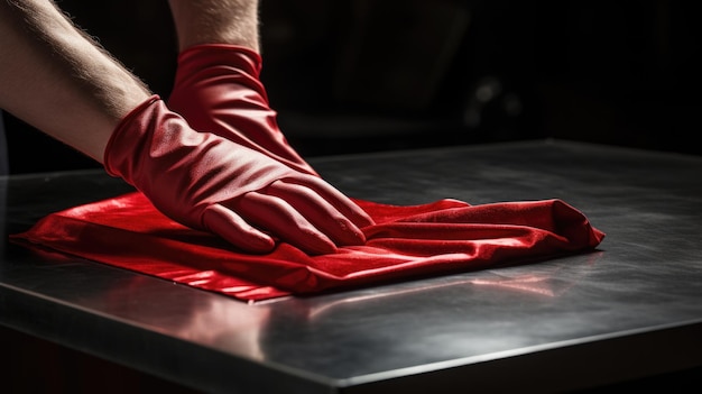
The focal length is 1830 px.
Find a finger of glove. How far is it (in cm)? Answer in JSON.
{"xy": [283, 222], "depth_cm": 140.1}
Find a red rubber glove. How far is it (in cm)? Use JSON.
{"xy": [228, 185], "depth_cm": 144.5}
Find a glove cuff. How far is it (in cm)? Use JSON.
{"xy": [127, 140], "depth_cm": 147.0}
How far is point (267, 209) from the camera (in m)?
1.41
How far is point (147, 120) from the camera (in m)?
1.47
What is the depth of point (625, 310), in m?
1.26
